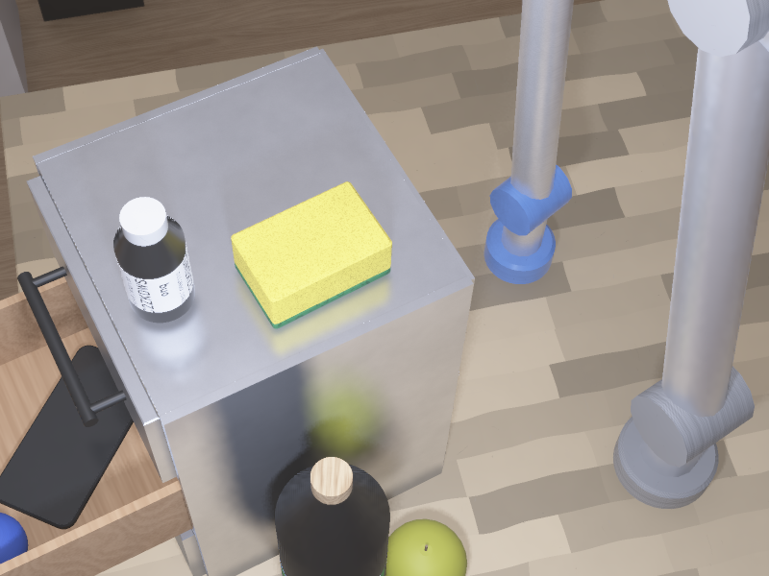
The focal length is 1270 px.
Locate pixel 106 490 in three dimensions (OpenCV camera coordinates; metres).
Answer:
(-0.237, 0.172, 1.083)

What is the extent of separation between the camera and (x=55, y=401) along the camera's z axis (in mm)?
1115

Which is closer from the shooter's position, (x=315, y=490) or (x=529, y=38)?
(x=315, y=490)

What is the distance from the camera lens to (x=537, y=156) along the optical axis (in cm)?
118.5

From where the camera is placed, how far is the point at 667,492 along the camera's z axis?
47.04 inches

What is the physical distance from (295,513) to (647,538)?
16.62 inches

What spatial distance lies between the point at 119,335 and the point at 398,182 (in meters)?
0.238

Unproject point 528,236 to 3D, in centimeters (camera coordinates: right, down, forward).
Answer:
(14.6, -5.2, 129.1)

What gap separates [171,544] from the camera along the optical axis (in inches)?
46.96

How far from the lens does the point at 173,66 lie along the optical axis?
2.509 meters

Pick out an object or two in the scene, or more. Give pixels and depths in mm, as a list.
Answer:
- bottle (154,261): 839 mm

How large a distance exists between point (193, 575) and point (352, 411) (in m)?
0.269

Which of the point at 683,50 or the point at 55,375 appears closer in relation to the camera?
the point at 55,375

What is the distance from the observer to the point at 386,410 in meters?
1.037

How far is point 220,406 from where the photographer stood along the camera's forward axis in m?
0.882

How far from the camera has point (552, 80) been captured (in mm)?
1102

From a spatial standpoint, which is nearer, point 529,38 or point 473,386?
point 529,38

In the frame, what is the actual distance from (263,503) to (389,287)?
256 millimetres
